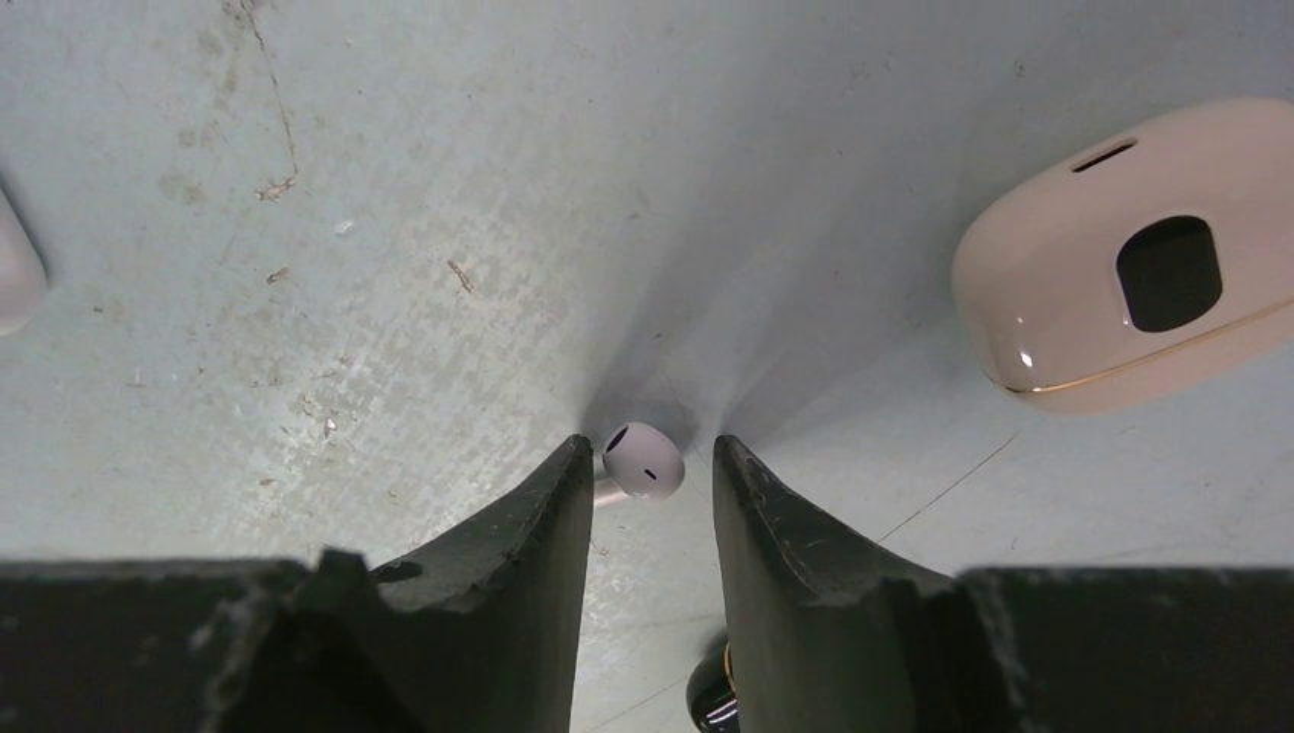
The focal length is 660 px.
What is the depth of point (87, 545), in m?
0.18
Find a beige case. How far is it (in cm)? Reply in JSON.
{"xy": [1111, 319], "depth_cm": 10.0}
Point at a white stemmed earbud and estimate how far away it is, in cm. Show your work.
Pixel: (640, 457)
Opposite edges: (605, 465), (680, 456)
Span in pixels = sqrt((680 - 605)**2 + (465 - 456)**2) = 76 px
Real span ~ 1.7 cm
Distance from the camera = focal length * real span / span in pixels = 660 * 1.7 / 76 = 14.8 cm
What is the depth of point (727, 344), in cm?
13.4
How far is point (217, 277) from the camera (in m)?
0.13
